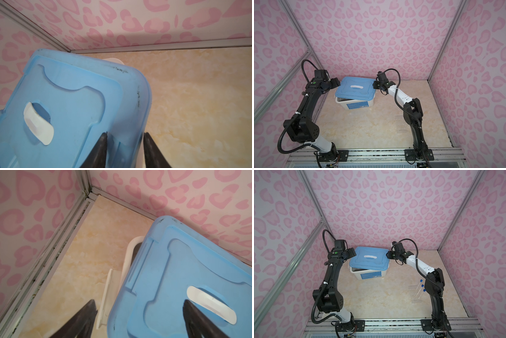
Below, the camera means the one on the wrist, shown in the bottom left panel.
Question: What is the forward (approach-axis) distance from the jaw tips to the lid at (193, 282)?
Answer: 8.8 cm

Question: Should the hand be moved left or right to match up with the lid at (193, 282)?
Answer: Right

